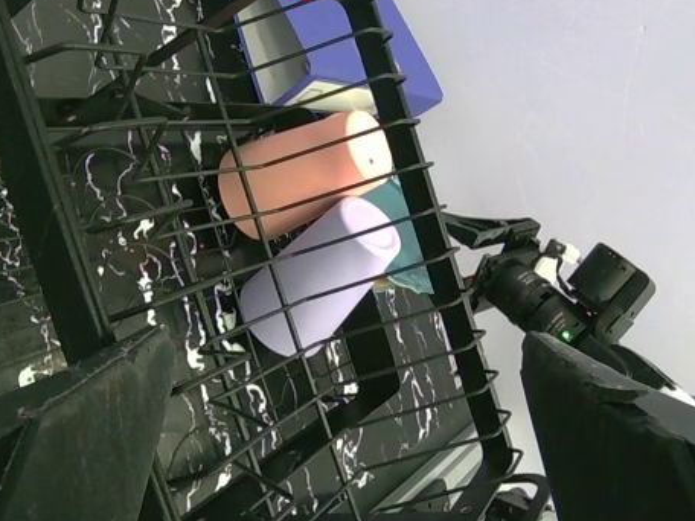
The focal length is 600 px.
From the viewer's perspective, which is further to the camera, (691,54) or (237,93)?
(691,54)

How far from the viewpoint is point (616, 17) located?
0.77 m

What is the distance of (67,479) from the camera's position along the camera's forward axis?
9.3 centimetres

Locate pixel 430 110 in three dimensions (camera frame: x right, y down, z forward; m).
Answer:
(0.129, -0.233, 0.920)

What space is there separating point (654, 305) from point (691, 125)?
236mm

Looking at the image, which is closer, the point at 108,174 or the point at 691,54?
the point at 108,174

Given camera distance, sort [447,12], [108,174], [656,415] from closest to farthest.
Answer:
1. [656,415]
2. [108,174]
3. [447,12]

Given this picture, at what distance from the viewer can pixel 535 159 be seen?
844 mm

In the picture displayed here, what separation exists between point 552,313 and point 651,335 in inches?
11.45

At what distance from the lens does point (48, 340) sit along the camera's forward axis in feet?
1.25

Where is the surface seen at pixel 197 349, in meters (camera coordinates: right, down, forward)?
(-0.120, 0.071, 0.477)

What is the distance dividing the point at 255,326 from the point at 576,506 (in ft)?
1.30

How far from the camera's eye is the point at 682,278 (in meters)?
0.76

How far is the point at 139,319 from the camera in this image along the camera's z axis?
44.1cm

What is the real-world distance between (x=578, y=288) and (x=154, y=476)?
510 mm

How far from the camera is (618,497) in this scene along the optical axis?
0.10 metres

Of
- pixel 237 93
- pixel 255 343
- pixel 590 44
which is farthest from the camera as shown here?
pixel 590 44

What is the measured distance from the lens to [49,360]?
380mm

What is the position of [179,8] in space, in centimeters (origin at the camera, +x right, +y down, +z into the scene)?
(-15.5, -23.3, 54.9)

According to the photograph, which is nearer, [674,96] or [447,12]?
[674,96]

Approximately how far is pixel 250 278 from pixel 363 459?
0.24 meters

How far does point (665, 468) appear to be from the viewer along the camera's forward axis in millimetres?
82

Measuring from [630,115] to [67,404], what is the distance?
826mm
